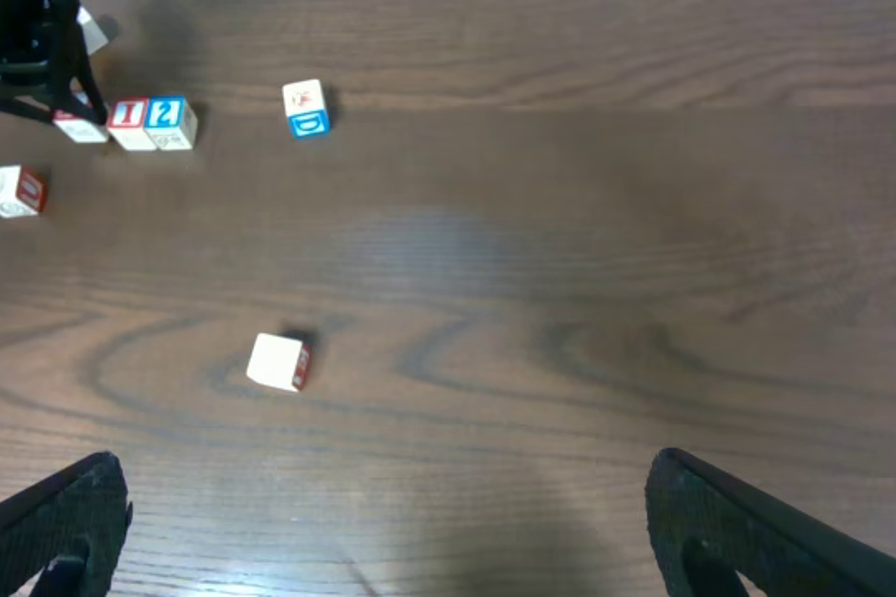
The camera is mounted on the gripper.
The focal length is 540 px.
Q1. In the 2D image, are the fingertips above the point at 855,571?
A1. Yes.

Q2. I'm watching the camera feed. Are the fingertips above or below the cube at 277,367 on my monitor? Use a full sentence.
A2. In the picture, the fingertips are below the cube at 277,367.

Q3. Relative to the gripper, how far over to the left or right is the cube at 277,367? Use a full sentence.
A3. The lateral move that lines the hand up with the cube at 277,367 is 2.6 in to the left.

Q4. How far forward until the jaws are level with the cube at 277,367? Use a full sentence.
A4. Ignoring sideways offset, the cube at 277,367 is ahead of the fingertips along the gripper's axis by 9.0 in.

